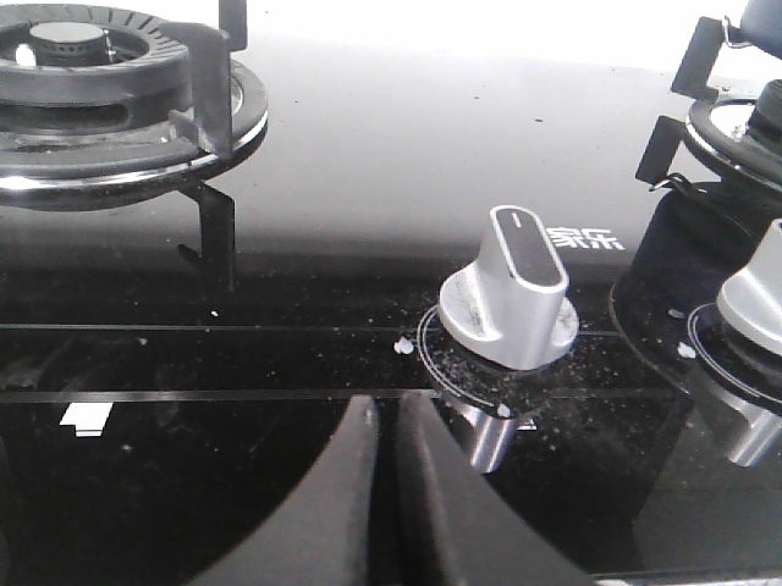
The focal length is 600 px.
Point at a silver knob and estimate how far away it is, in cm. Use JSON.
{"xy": [506, 308], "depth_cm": 16.9}
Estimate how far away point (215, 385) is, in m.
0.172
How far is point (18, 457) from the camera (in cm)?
14.5
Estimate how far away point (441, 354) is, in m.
0.190
